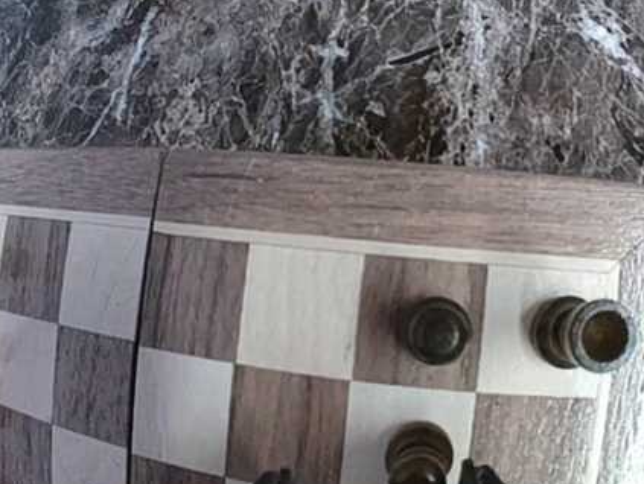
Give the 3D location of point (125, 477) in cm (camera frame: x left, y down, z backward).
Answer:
(5.6, 6.6, -13.1)

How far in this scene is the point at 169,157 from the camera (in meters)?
0.14

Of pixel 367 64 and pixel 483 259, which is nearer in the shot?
pixel 483 259

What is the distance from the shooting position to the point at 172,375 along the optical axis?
0.13 meters

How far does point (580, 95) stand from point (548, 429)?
0.10 meters

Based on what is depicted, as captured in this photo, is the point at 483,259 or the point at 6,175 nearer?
the point at 483,259

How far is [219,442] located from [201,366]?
0.02 meters

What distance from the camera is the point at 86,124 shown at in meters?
0.18

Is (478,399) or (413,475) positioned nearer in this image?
(413,475)

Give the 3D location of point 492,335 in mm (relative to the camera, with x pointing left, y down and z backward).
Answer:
(-40, 22, -117)

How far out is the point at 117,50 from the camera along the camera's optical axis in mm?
183

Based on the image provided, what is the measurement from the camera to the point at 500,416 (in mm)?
114

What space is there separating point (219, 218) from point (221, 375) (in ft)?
0.13

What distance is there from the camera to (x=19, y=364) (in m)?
0.14

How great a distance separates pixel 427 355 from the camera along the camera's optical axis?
112 millimetres

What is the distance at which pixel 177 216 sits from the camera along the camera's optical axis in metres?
0.14

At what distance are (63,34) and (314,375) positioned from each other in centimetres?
17.4

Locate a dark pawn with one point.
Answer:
[419, 463]

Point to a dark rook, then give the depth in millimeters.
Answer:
(582, 334), 85 millimeters
